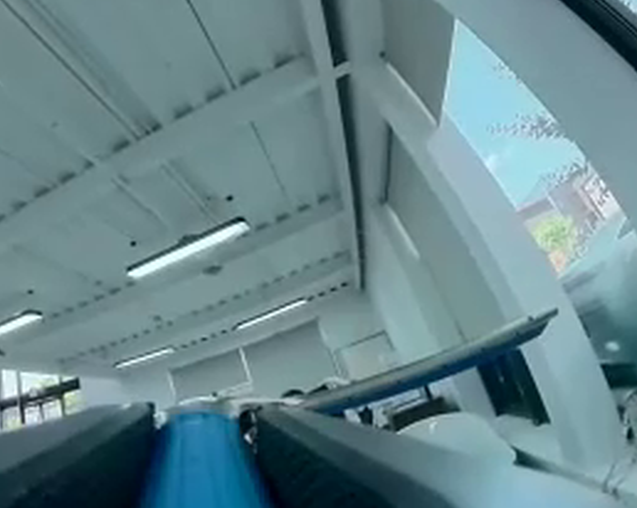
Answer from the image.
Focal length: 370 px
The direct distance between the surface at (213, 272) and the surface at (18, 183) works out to 2.01 meters.
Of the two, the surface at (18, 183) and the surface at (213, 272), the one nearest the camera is the surface at (18, 183).
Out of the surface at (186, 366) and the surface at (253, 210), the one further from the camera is the surface at (186, 366).
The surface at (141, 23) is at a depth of 1.48 meters.
